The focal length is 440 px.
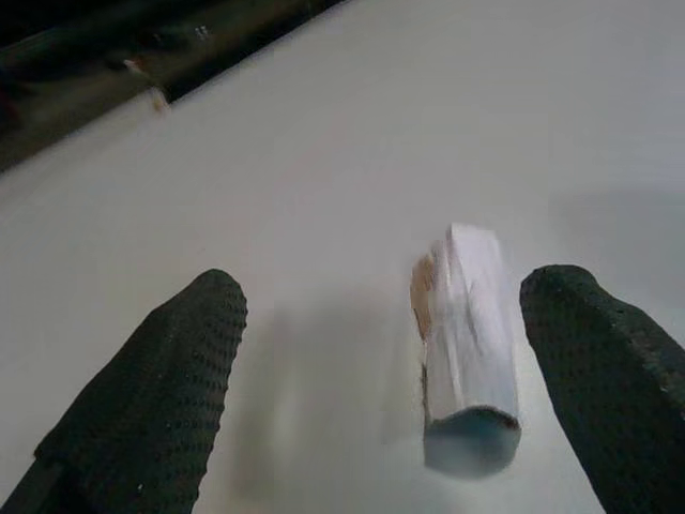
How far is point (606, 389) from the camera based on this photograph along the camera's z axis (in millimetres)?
71

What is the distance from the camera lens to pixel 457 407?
0.14 m

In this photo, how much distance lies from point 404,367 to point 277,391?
0.05m

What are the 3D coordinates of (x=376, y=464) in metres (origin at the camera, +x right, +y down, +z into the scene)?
(0.011, 0.071, 0.147)

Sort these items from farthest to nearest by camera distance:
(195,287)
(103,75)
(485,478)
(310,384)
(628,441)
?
(103,75), (310,384), (485,478), (195,287), (628,441)

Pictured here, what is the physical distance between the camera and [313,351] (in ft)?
0.60

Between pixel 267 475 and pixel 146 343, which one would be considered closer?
pixel 146 343

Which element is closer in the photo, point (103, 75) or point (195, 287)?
point (195, 287)

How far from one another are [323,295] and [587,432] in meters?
0.14

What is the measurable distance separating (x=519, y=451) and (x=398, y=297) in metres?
0.08

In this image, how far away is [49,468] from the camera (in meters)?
0.06

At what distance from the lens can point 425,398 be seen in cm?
16.1

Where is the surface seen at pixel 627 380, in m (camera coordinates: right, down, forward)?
(0.044, 0.019, 0.066)

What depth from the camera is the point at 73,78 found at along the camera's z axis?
2.831 feet

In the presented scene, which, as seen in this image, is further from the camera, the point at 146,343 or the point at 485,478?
the point at 485,478

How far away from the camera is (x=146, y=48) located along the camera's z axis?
35.31 inches

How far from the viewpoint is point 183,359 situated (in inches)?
2.70

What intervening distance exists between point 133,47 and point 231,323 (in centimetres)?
103.0

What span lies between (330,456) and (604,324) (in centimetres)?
11.0

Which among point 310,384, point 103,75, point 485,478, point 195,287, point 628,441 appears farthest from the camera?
point 103,75

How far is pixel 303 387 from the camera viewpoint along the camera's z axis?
0.17 metres

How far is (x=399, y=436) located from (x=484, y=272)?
0.07 meters

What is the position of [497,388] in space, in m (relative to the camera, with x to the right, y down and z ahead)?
(0.052, 0.045, 0.147)
